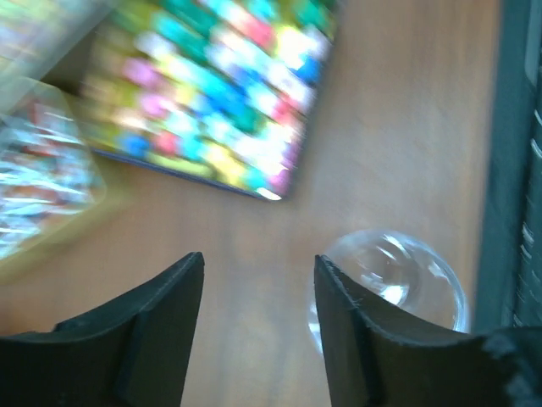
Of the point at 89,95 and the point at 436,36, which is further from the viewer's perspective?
the point at 89,95

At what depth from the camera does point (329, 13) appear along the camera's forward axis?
0.911ft

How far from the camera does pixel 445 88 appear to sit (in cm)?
26.6

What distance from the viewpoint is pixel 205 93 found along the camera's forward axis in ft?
0.913

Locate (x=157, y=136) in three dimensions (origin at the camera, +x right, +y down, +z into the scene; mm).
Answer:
(-103, -60, 285)

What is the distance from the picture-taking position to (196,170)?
0.917ft

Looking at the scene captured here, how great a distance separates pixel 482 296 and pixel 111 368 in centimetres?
27.7

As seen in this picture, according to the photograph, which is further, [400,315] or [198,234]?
[198,234]

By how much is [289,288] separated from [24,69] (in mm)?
314

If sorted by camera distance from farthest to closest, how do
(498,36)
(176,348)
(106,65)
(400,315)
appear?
1. (106,65)
2. (498,36)
3. (176,348)
4. (400,315)

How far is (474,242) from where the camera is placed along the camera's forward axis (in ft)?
0.850

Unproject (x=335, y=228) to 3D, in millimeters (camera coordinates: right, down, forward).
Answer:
(49, 19, 276)

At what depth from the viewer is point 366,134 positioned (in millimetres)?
274

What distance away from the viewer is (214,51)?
27.8cm

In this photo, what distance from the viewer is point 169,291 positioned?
3.87 inches

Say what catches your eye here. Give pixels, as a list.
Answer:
- clear glass jar (398, 284)

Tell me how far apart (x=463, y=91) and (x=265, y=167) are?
171 millimetres

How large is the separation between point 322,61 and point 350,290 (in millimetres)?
231
